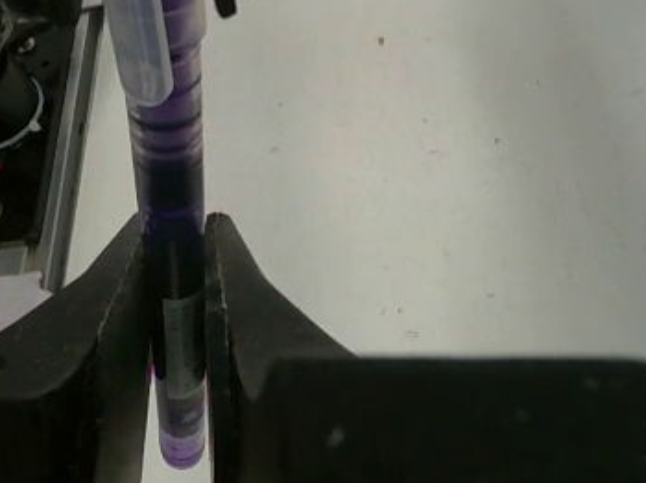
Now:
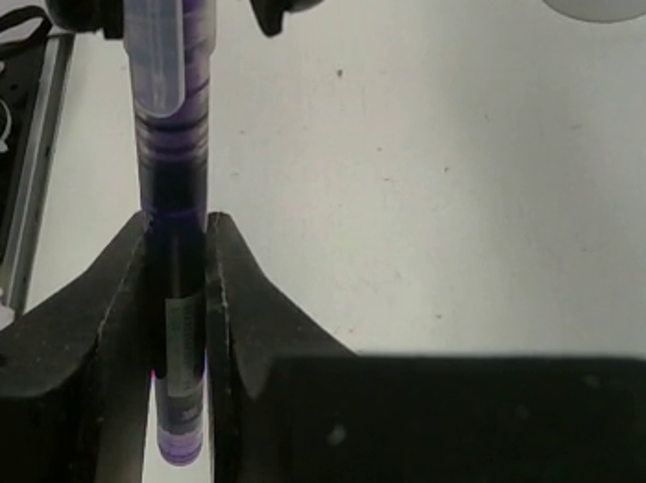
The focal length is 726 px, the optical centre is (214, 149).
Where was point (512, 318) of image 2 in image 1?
[570, 297]
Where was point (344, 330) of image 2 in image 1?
[389, 313]
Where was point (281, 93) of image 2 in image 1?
[320, 63]
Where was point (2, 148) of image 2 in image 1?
[35, 127]
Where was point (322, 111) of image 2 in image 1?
[363, 82]
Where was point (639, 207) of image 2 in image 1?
out of view
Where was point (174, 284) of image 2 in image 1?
on the gripper
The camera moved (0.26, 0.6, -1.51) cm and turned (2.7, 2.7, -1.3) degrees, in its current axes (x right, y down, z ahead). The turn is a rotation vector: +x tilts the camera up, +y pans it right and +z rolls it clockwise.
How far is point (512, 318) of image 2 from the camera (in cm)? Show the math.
Match in image 1: (570, 297)
Lens distortion: small
Corrected for the turn = (570, 297) rotated by (-2.7, -2.7, 1.3) degrees = (528, 337)
Parallax in y = 337 - 318 = 19 px
Pixels from centre = 337 - 149 = 188 px
Depth = (focal length * move down - pixels from centre * move ahead) / parallax = (726 * 0.6 - 188 * (-1.51)) / 19 = (435.6 - (-283.88)) / 19 = 719.48 / 19 = 37.9 cm
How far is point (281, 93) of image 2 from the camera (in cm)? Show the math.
Match in image 1: (320, 63)
Lens distortion: small
Corrected for the turn = (320, 63) rotated by (-2.7, -2.7, 1.3) degrees = (286, 100)
Parallax in y = 100 - 93 = 7 px, too small to triangulate
Depth by eye: about 50.6 cm
